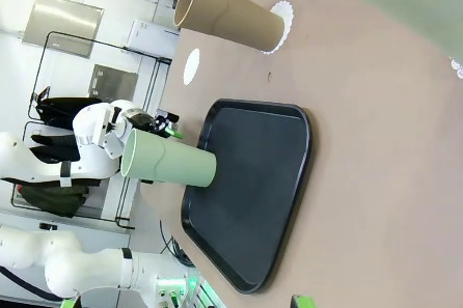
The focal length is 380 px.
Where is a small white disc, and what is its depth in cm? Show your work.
Location: (193, 64)
Endpoints: (185, 84), (197, 47)
Size in pixels = sqrt((197 - 185)**2 + (84 - 47)**2) = 39 px
Actual size ~ 9.9 cm
Depth = focal length * actual size / size in pixels = 380 * 9.9 / 39 = 96.5 cm
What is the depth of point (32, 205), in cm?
413.7
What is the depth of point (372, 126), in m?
0.349
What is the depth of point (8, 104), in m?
3.852
